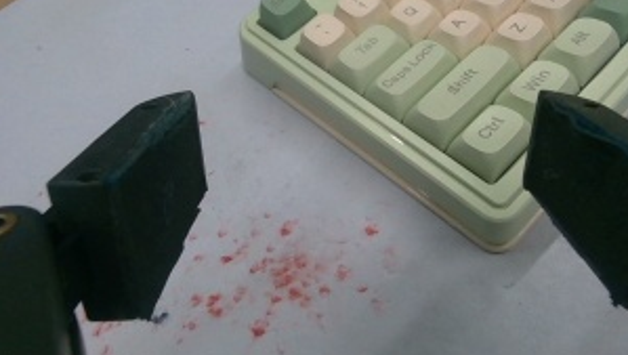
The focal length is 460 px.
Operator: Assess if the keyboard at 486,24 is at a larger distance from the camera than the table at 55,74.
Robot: no
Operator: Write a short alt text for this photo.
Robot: Robot gripper near keyboard and red crumbs
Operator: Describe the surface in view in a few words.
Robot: A plain, pale whitish-grey tabletop
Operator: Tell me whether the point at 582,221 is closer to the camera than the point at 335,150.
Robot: yes
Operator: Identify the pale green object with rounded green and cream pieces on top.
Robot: It is a computer keyboard.
